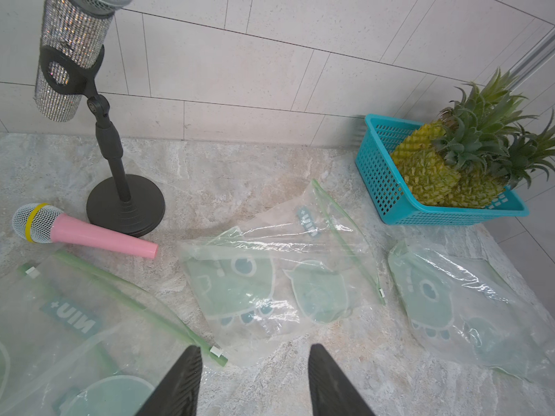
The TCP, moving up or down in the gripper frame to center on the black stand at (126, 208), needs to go 0.060 metres down.
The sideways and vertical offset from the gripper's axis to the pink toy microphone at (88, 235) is 0.227 metres left and 0.071 metres down.
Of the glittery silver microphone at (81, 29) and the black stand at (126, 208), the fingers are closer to the glittery silver microphone.
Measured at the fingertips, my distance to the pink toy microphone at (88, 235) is 0.316 metres.
